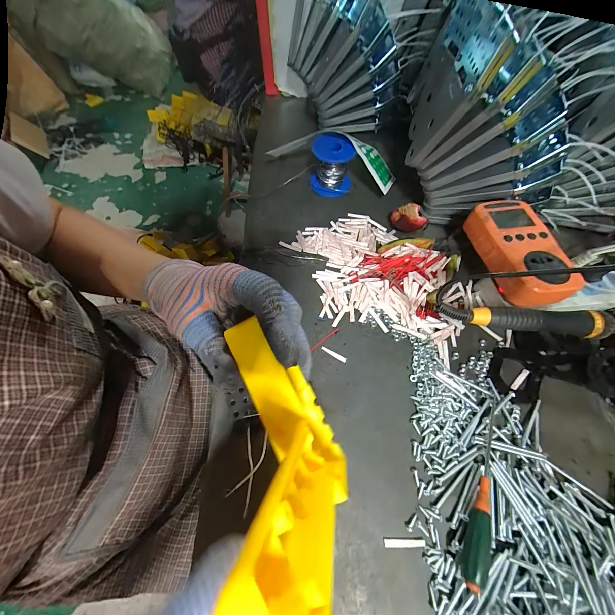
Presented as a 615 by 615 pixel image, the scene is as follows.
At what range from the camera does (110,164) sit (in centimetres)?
155.8

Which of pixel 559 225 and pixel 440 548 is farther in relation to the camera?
pixel 559 225

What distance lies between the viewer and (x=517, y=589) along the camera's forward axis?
7.88 inches

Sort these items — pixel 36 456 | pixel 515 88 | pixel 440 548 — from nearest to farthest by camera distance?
pixel 36 456
pixel 440 548
pixel 515 88

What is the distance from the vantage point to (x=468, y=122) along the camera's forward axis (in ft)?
0.883

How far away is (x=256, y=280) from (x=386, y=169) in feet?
1.168

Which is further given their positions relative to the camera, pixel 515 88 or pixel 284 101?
pixel 284 101

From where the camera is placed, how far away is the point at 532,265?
271 millimetres

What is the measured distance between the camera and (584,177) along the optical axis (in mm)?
321

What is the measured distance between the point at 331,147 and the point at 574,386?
0.407m

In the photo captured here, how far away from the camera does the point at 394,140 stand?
0.478 m

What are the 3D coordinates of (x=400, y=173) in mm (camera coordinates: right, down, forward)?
(149, -216, 423)

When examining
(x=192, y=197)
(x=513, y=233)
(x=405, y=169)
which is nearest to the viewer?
(x=513, y=233)

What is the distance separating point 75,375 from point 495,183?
1.504 ft

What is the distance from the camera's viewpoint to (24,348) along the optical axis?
6.38 inches

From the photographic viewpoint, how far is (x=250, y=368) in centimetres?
15.6

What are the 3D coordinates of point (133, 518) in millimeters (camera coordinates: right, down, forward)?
(-194, 235, 292)

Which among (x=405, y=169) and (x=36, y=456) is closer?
(x=36, y=456)

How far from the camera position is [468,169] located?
1.016ft

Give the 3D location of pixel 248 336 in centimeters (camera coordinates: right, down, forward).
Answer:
(-3.5, 1.7, 15.6)

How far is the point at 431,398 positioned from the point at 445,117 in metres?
0.288

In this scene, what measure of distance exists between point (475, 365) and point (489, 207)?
7.32 inches
